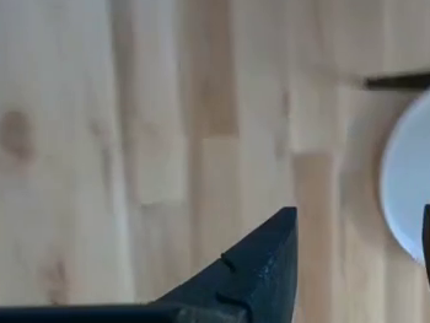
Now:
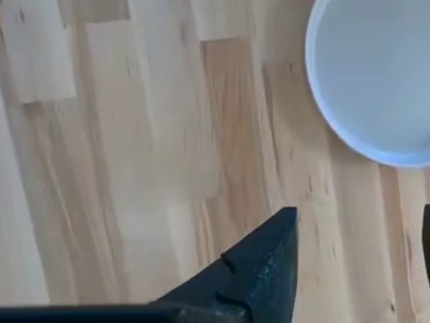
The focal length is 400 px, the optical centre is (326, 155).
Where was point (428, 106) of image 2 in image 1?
out of view
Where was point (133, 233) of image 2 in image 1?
hidden
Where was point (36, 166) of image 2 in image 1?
[145, 257]
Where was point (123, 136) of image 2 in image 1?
[220, 233]
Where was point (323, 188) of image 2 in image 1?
[376, 279]
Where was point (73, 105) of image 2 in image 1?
[182, 206]
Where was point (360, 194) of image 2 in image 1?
[404, 284]
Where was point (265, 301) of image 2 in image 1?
on the gripper
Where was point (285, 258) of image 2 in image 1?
on the gripper
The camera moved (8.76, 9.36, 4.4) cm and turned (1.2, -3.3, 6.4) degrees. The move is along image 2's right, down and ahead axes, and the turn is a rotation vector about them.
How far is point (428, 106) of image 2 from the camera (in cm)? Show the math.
Match in image 1: out of view, so can't triangulate
Depth ≈ 36.7 cm
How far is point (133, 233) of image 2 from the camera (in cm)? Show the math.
Match in image 1: hidden, so can't triangulate
Depth ≈ 29.7 cm
